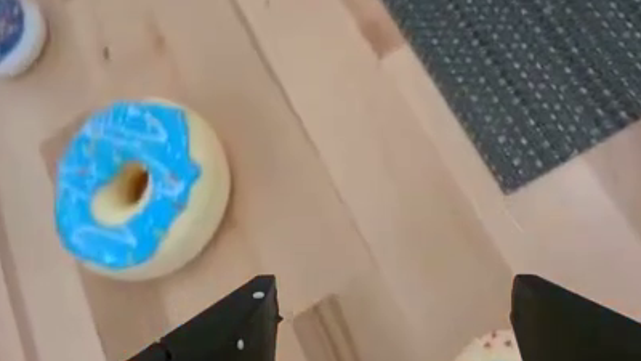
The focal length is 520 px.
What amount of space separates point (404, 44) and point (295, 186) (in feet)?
0.254

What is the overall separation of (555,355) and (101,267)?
190mm

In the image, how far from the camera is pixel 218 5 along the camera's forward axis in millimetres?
270

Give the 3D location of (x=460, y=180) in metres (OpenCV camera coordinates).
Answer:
(0.055, 0.000, 0.203)

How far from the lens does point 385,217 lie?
210 mm

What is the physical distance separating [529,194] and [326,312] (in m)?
0.091

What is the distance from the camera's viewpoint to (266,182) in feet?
0.766

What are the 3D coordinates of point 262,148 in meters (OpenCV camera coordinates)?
(-0.026, -0.014, 0.239)

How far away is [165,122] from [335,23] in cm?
8.8

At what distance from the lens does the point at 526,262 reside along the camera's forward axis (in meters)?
0.187

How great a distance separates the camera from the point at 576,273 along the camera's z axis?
0.180 m

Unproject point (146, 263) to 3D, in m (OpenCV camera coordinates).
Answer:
(-0.071, 0.034, 0.216)

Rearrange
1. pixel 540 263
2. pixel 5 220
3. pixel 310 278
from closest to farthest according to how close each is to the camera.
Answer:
pixel 540 263 → pixel 310 278 → pixel 5 220

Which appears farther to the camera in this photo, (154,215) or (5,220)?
(5,220)

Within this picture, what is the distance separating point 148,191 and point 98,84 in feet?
0.321

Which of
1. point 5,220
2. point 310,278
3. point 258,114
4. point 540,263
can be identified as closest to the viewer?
point 540,263

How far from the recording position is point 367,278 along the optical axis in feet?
0.677

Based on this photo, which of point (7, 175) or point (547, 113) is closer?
point (547, 113)

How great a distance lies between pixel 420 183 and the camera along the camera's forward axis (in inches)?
8.22

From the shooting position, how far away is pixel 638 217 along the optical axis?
17.8 centimetres

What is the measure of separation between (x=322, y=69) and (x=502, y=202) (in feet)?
0.326

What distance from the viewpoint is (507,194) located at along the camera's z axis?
0.642 ft

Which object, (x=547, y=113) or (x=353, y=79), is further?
(x=353, y=79)
